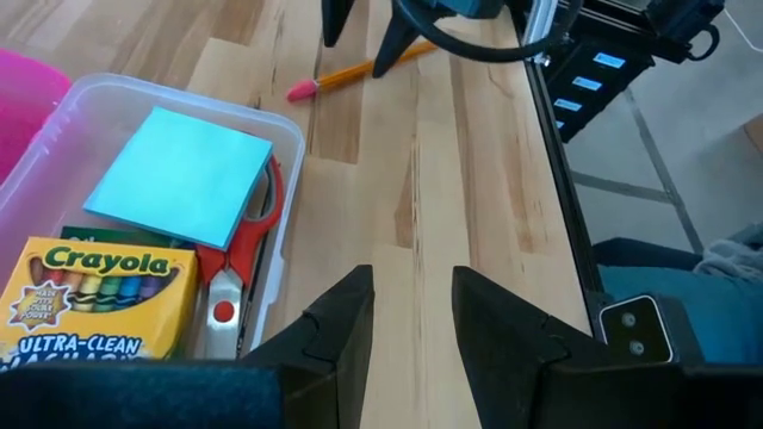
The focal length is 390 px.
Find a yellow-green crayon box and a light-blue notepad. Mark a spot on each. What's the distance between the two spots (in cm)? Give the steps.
Yellow-green crayon box: pixel (97, 302), depth ≈ 16.6 cm
Light-blue notepad: pixel (175, 186), depth ≈ 20.9 cm
Difference across the image ≈ 5.5 cm
Depth difference = 20.9 - 16.6 = 4.3 cm
Distance = sqrt(difference across the image^2 + depth difference^2) = sqrt(5.5^2 + 4.3^2) = 7.0 cm
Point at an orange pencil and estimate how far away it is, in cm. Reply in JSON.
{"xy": [308, 87], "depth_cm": 30.6}
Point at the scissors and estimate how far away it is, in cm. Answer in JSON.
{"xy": [227, 266], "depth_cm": 20.6}
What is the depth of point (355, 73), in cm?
33.3
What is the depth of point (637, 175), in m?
1.80
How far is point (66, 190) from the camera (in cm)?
21.2
